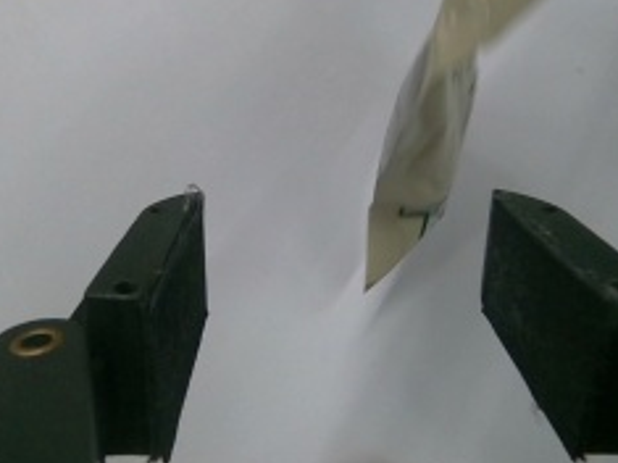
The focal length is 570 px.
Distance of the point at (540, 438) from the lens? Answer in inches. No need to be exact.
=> Approximately 8 in.
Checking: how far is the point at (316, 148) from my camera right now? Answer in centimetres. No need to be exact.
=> Roughly 28 cm.
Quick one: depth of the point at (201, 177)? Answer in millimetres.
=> The point at (201, 177) sits about 277 mm away.
